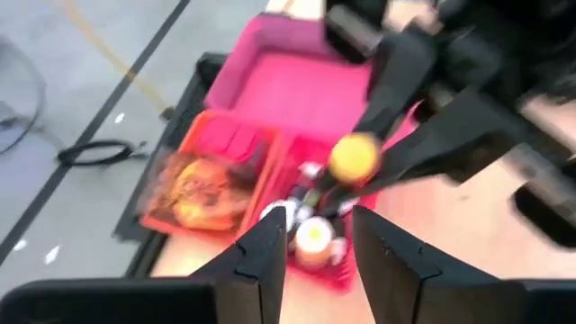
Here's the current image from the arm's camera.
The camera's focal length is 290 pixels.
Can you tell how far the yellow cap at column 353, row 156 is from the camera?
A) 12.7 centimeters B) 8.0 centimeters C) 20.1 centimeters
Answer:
A
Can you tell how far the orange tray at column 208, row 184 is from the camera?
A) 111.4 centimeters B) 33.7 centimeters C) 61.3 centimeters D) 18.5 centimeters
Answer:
B
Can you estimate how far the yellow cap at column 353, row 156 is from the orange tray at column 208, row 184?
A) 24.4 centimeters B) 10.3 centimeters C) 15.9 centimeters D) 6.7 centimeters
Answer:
A
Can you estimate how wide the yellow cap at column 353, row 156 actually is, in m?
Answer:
0.021 meters
